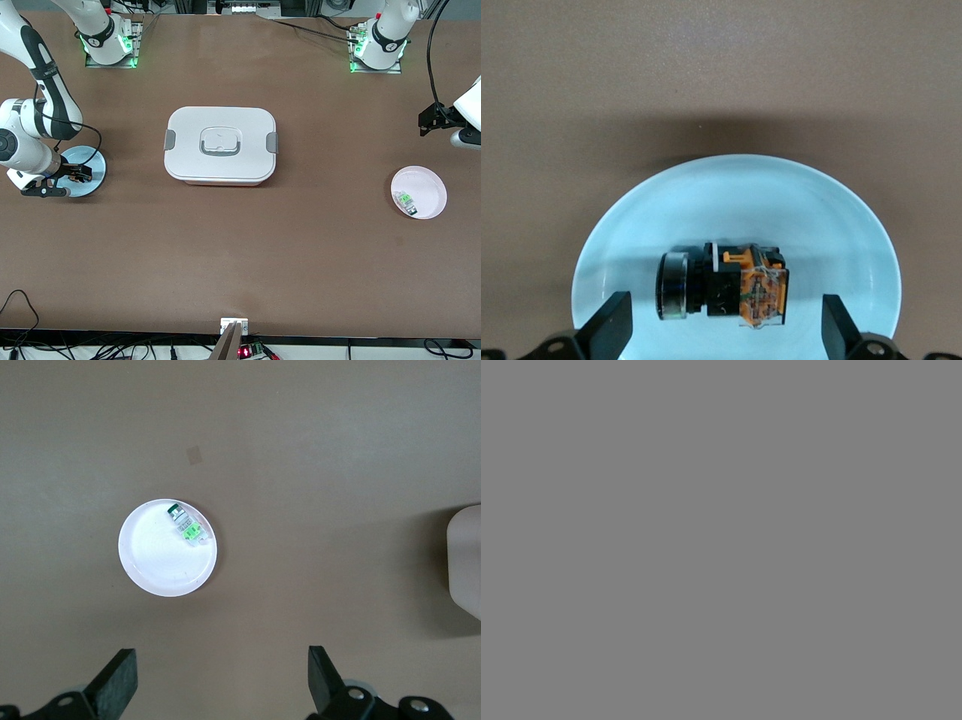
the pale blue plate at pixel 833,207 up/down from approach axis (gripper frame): 44 millimetres up.
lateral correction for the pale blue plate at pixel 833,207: 57 millimetres to the right.
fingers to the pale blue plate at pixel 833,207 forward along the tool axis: 21 millimetres.
